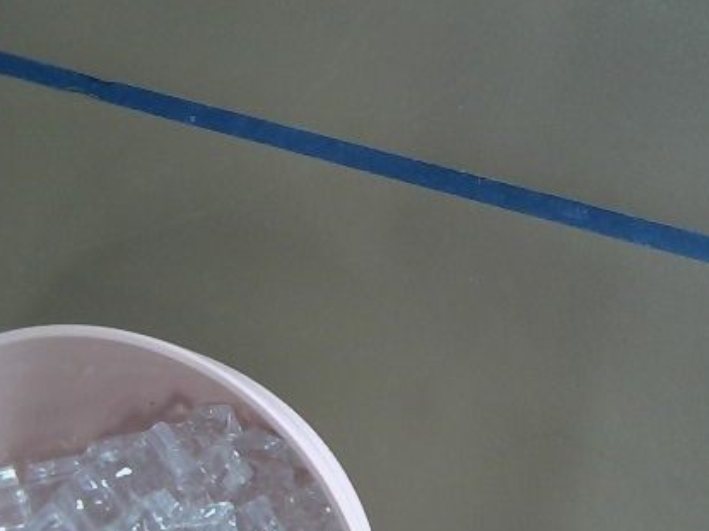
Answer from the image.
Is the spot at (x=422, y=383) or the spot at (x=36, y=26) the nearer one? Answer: spot at (x=422, y=383)
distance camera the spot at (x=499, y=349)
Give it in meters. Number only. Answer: 0.313
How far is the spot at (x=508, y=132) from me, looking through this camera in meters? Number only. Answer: 0.317
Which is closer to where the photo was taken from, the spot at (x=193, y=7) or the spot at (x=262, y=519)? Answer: spot at (x=262, y=519)
